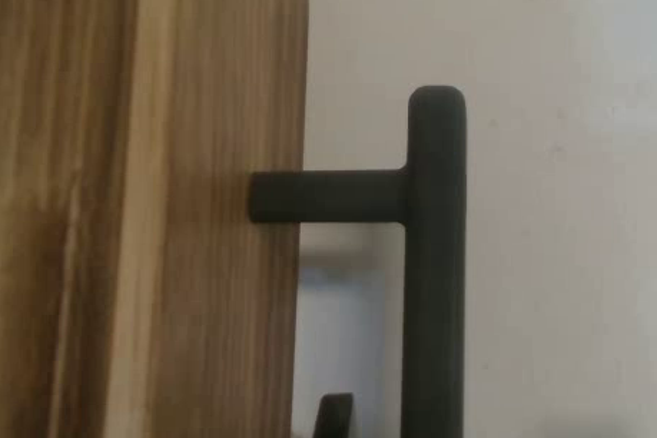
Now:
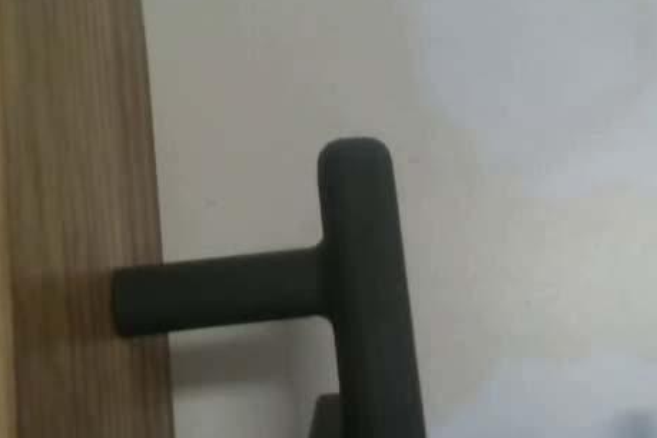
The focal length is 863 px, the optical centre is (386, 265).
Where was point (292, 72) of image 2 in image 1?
out of view
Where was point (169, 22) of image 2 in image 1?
out of view
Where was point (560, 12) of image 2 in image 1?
out of view
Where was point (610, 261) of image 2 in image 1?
out of view
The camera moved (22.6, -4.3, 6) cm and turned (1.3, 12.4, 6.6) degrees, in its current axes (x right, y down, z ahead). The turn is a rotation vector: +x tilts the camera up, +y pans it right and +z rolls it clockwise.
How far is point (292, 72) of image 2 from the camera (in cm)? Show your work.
Same point in image 1: out of view, so can't triangulate
Depth ≈ 24.0 cm
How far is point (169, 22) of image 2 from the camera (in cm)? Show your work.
Same point in image 1: out of view, so can't triangulate
Depth ≈ 24.1 cm
